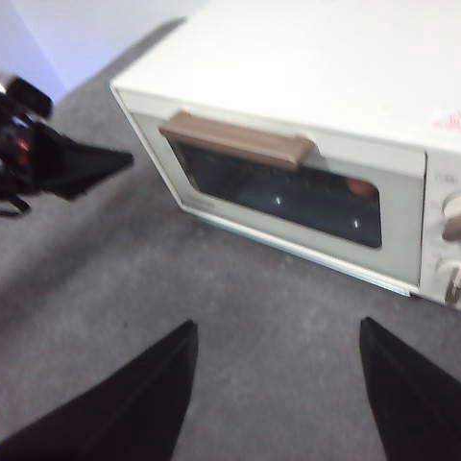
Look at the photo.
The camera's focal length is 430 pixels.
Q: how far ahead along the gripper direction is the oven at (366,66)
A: Around 24.4 cm
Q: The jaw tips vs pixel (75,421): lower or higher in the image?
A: Higher
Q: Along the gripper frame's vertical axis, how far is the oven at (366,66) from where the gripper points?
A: Up 6.8 cm
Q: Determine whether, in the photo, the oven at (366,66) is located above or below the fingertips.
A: Above
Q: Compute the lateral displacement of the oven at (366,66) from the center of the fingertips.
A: Right 6.6 cm
